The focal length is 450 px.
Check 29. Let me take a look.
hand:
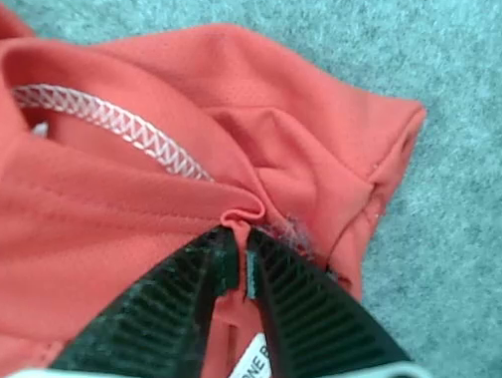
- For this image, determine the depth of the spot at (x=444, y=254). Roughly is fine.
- 14 cm
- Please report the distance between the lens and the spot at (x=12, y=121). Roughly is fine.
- 11 cm
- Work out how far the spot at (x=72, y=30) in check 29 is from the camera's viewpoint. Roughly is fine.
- 12 cm
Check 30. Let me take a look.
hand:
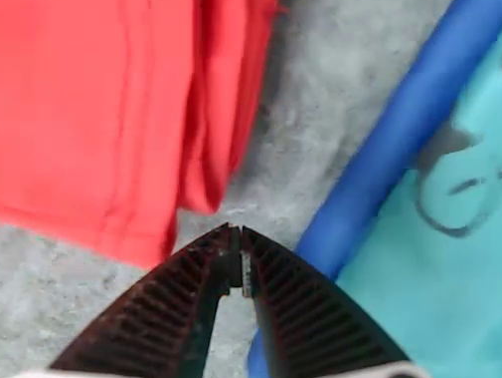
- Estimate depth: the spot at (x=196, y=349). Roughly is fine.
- 10 cm
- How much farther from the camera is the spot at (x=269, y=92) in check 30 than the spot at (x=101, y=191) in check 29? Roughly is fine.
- 2 cm
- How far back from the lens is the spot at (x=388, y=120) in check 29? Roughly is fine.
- 12 cm
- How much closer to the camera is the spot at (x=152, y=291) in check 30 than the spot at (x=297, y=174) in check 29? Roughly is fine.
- 2 cm
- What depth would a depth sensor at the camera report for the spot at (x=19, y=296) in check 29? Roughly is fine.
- 13 cm
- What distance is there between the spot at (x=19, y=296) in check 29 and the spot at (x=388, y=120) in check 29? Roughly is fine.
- 11 cm
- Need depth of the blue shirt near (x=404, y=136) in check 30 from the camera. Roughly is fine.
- 13 cm
